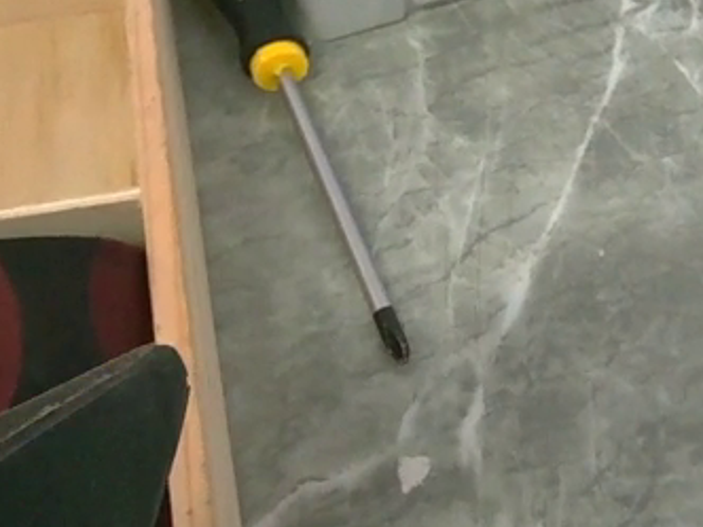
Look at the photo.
How far is the surface at x=466, y=81 from me, looking through this camera (centimetres)?
28.8
Please identify which of the surface at x=49, y=45 and the surface at x=75, y=320 is nearest the camera.
surface at x=75, y=320
Please compute the straight-line distance between the surface at x=75, y=320 and the surface at x=433, y=523. Give it in centimetres.
9.2
